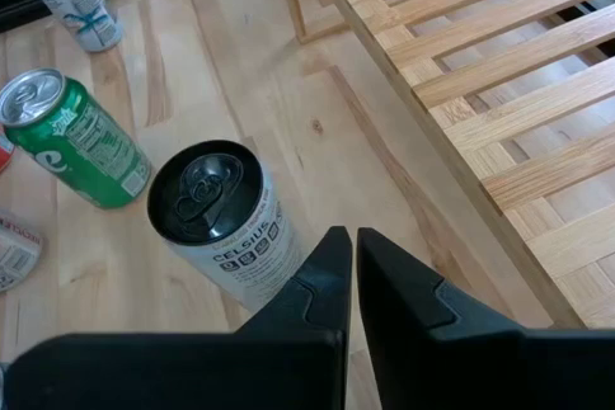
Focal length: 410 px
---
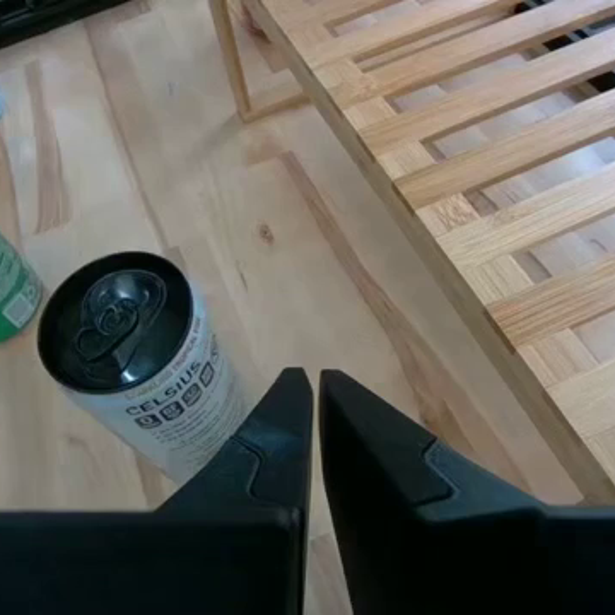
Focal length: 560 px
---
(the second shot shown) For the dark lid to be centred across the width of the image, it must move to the right.
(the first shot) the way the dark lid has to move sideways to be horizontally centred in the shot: right.
